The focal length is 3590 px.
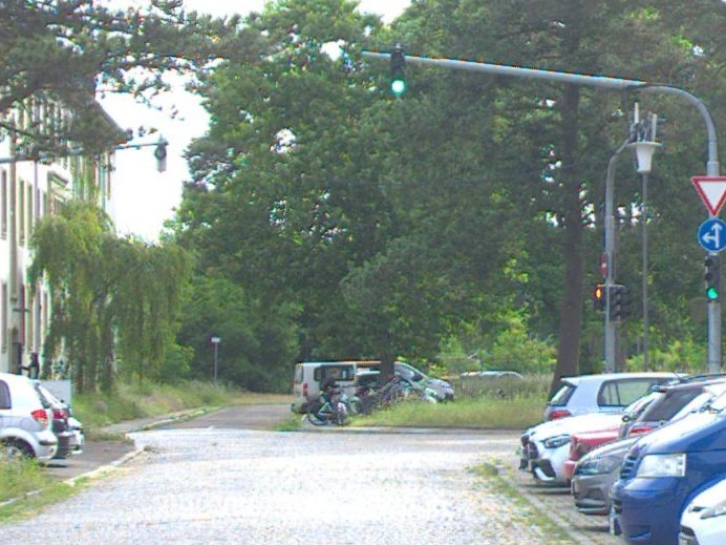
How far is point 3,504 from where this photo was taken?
3751 centimetres

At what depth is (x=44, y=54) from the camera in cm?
6650

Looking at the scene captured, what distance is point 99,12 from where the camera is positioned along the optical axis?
232ft

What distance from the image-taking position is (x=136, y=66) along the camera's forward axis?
68.6 metres
